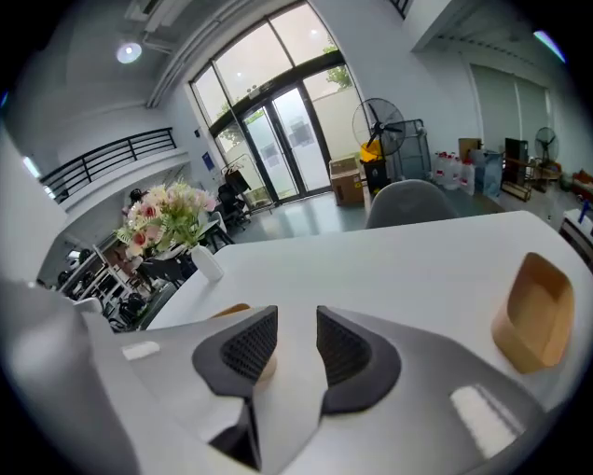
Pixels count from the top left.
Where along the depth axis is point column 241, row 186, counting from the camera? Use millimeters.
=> 3413 millimeters
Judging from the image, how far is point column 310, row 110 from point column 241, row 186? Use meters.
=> 2.397 meters
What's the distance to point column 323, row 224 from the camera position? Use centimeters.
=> 213.3 centimeters
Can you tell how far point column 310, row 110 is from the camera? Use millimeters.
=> 2220 millimeters
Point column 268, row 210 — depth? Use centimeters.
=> 357.9 centimeters
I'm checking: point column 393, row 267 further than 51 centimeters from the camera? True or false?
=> false
